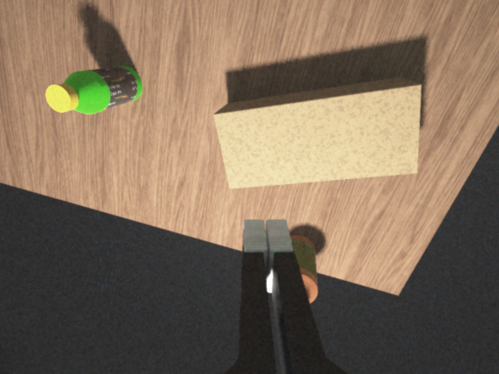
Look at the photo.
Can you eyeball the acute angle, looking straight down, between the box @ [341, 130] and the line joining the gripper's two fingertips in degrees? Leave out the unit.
10
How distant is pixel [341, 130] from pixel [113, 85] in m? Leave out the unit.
0.296
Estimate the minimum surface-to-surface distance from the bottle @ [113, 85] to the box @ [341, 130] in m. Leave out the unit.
0.137
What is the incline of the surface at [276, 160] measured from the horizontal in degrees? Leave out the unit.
0
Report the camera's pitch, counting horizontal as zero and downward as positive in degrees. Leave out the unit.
62
